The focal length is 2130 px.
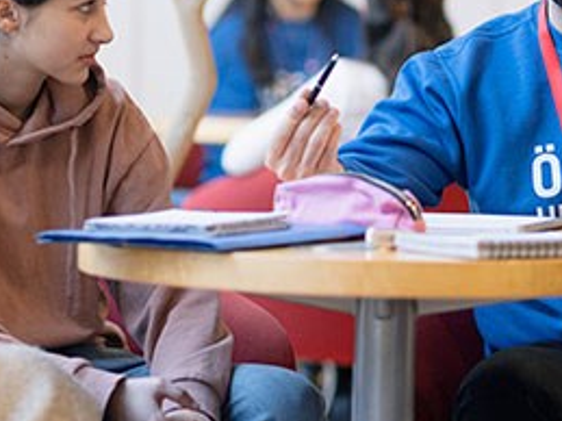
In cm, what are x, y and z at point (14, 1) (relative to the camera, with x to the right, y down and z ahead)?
(-36, -28, 288)

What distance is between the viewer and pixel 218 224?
254cm

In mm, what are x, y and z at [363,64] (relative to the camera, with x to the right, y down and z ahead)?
(208, -370, 5371)

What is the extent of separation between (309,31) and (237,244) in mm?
3876

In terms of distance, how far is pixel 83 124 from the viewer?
296 centimetres

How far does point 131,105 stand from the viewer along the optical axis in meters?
3.04

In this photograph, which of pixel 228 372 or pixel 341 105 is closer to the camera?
pixel 228 372

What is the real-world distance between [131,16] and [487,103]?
444 centimetres

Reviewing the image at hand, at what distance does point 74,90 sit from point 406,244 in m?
0.70

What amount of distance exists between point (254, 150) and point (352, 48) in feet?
4.15

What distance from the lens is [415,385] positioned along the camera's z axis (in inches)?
116

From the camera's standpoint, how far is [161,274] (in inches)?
95.9

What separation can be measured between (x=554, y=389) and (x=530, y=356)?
63 millimetres

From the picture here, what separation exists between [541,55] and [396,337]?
2.18ft

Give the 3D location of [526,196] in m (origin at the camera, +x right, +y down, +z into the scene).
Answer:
(0.35, -0.02, 3.02)

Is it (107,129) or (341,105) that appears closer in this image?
(107,129)

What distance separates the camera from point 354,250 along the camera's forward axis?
246 cm

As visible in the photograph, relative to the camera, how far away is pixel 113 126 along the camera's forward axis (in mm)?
2980

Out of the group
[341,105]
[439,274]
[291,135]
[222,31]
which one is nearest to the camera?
[439,274]

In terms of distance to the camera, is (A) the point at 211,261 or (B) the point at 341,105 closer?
(A) the point at 211,261

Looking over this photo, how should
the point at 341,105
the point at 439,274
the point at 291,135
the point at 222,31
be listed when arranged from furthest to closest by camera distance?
the point at 222,31
the point at 341,105
the point at 291,135
the point at 439,274

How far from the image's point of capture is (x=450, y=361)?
10.0 feet

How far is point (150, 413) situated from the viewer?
2650 millimetres
